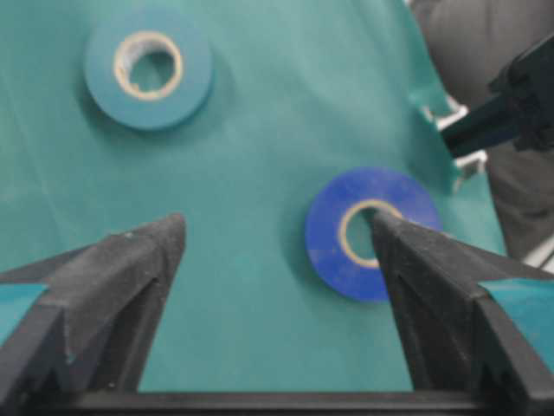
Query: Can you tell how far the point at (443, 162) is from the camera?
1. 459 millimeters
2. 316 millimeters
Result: 2.
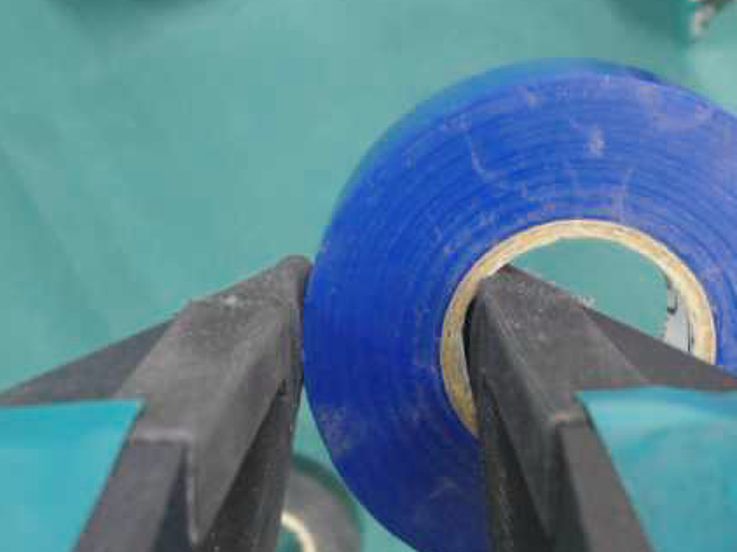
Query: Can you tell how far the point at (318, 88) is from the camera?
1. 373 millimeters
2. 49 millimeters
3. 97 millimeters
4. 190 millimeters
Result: 1.
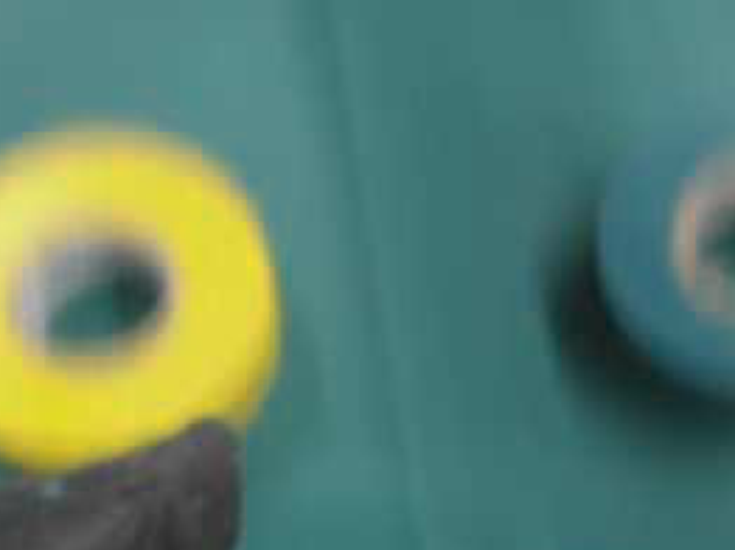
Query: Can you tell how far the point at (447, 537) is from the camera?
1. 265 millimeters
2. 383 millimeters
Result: 2.
